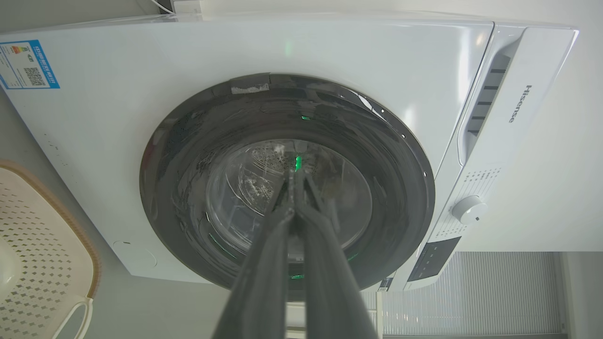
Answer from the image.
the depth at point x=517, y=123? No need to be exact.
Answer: approximately 13 inches
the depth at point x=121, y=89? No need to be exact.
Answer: approximately 13 inches
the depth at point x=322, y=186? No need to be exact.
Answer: approximately 17 inches
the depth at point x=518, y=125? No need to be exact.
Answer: approximately 13 inches
